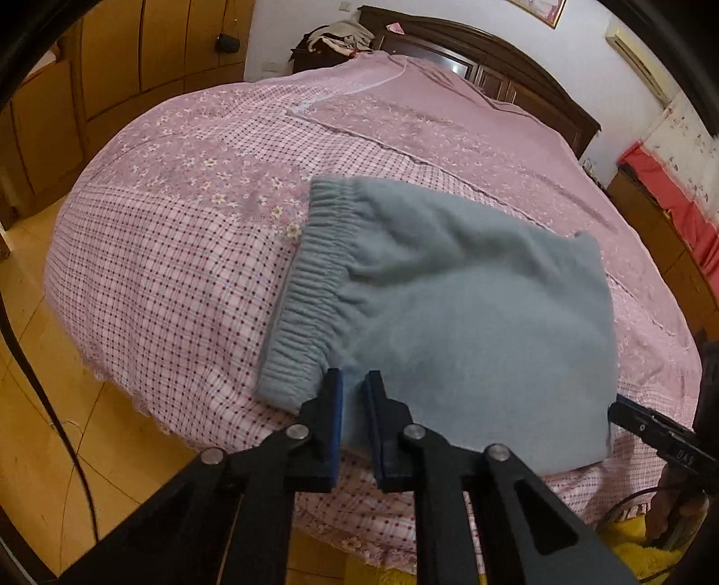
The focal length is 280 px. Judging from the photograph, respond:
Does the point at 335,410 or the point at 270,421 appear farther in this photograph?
the point at 270,421

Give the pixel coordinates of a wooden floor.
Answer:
(28, 443)

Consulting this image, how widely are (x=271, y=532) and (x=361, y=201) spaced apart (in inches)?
6.27

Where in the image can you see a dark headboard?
[494,59]

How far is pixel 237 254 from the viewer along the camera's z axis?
16.3 cm

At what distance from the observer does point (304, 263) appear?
5.59 inches

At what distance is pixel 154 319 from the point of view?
15.3 centimetres

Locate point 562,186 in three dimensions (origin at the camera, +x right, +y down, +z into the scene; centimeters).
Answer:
(43.0, -24.2, 38.7)

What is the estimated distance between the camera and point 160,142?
181 millimetres

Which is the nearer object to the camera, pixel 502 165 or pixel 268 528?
pixel 268 528

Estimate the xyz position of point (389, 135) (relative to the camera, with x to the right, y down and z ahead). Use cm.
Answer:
(5.0, -20.6, 28.3)

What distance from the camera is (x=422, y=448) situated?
0.071 metres

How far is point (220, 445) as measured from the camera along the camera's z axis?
0.437 ft

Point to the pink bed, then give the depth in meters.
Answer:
[179,269], 0.158 meters

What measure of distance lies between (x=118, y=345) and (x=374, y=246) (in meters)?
0.203

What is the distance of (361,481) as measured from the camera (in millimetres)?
112

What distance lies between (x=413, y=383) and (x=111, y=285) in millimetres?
225

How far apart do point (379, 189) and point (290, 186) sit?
0.083 m

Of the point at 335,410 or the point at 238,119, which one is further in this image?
the point at 238,119

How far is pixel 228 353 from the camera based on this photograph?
0.480 ft
